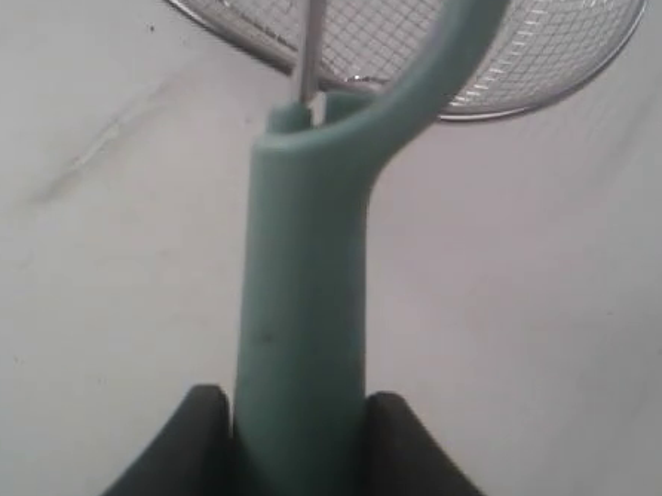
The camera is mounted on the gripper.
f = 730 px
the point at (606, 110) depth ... 36.6 cm
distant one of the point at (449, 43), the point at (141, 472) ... the point at (449, 43)
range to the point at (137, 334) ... 29.5 cm
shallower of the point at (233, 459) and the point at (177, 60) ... the point at (233, 459)
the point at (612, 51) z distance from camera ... 29.0 cm
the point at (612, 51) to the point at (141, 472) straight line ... 26.2 cm
